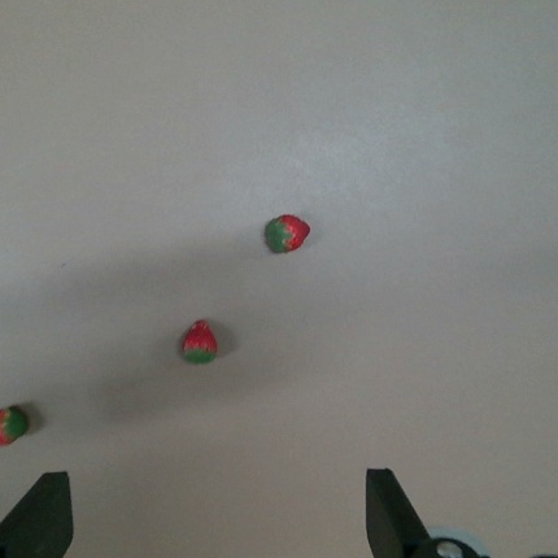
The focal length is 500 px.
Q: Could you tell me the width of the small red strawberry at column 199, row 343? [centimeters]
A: 2.8
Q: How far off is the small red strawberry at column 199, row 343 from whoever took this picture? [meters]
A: 0.432
